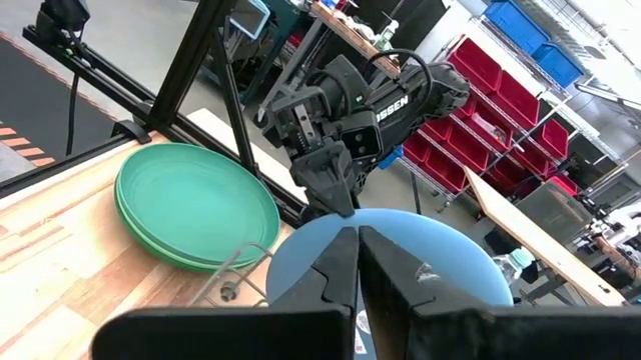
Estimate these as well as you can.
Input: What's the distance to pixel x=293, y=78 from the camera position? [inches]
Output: about 102.0 inches
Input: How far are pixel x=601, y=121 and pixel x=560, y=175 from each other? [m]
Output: about 0.873 metres
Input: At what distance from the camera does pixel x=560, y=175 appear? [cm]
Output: about 376.7 centimetres
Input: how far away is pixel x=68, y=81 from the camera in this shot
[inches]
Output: about 66.6 inches
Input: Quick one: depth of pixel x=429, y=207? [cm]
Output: about 345.6 centimetres
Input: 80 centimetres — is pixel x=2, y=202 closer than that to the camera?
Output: yes
